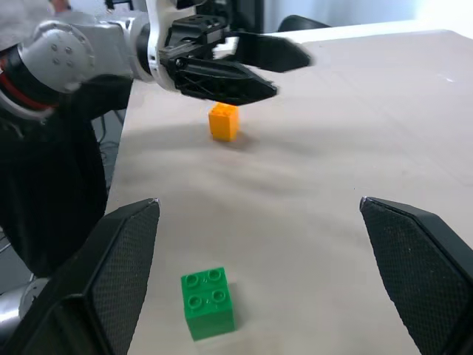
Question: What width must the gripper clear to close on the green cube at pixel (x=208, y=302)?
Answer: Approx. 3.0 cm

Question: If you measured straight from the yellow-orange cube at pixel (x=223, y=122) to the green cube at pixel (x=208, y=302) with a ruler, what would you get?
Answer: Approx. 23.3 cm

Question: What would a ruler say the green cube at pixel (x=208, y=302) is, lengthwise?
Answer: Approx. 4.4 cm

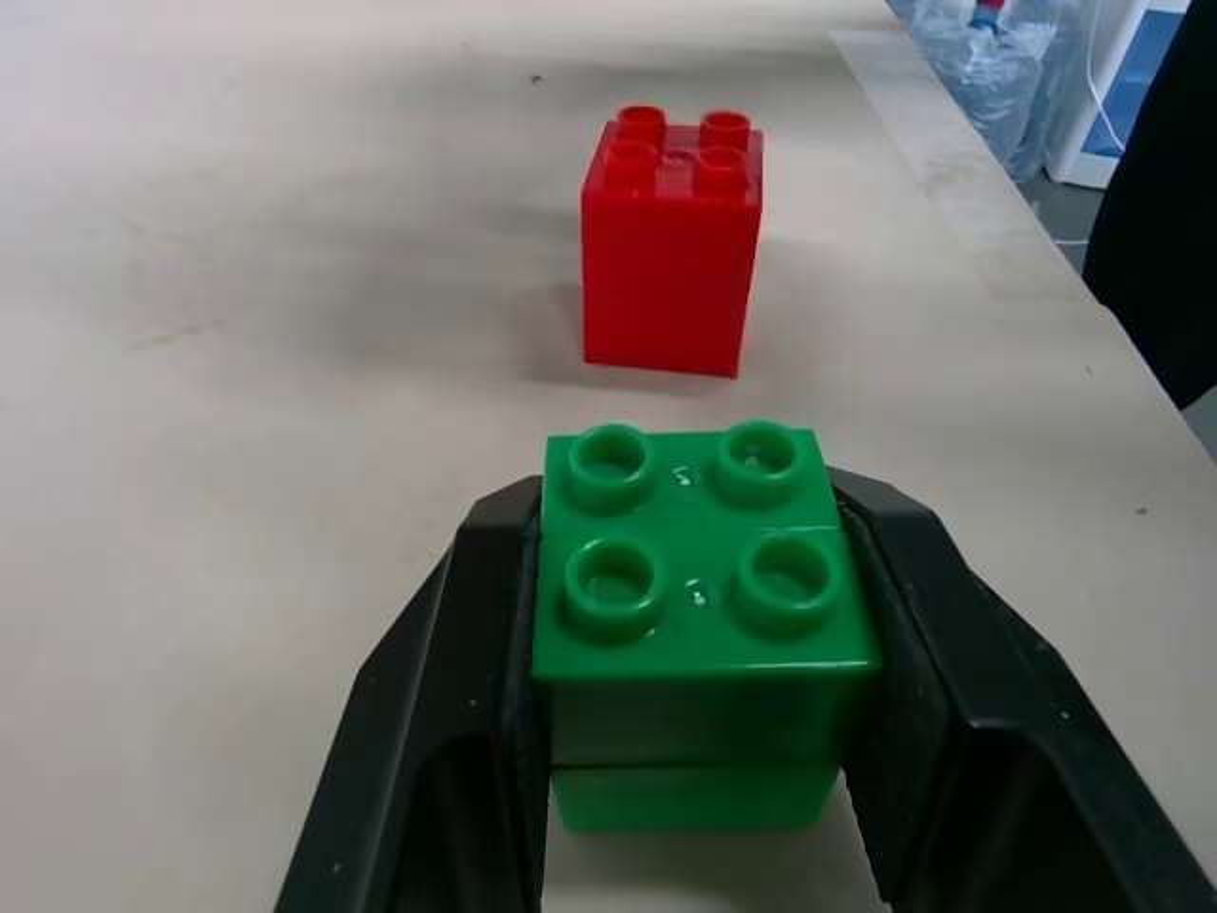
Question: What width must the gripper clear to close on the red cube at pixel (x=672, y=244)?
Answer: Approx. 3.1 cm

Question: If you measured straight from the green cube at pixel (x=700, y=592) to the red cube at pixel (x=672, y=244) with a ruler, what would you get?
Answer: Approx. 7.9 cm

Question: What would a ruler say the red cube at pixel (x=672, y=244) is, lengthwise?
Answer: Approx. 4.8 cm

